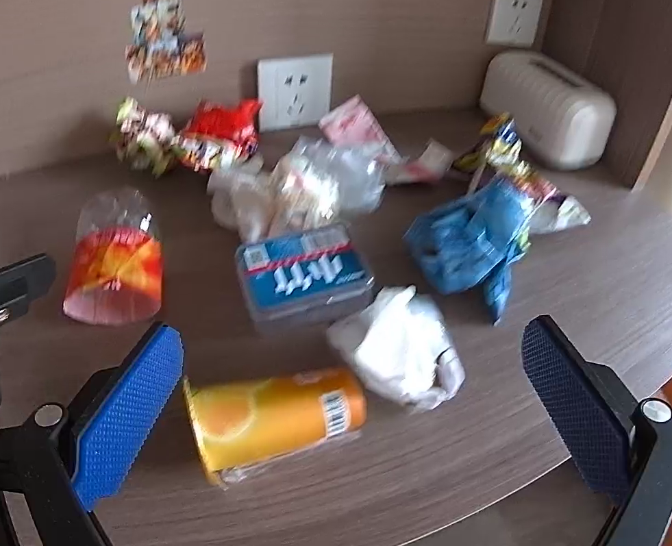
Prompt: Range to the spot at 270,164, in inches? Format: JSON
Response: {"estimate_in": 16.4}

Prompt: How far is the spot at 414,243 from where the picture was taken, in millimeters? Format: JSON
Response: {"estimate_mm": 307}

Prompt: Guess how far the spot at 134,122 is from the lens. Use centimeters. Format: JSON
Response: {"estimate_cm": 35.6}

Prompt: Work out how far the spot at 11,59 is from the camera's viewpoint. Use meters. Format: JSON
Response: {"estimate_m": 0.296}

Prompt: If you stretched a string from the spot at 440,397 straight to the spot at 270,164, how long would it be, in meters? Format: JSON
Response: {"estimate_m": 0.296}

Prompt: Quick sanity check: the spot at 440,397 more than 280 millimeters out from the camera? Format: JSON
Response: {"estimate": false}

